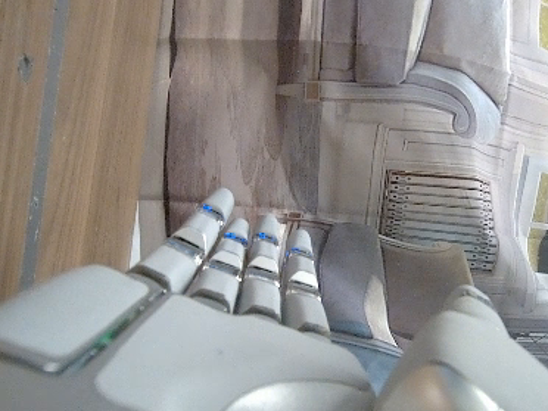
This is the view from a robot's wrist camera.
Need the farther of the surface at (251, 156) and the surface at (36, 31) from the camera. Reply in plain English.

The surface at (251, 156), it's more distant.

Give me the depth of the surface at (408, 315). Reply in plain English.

Around 52.4 cm.

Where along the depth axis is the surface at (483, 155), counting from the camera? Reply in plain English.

Roughly 49.3 cm from the viewpoint.

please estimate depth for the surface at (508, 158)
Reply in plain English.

Estimated at 51.6 cm.

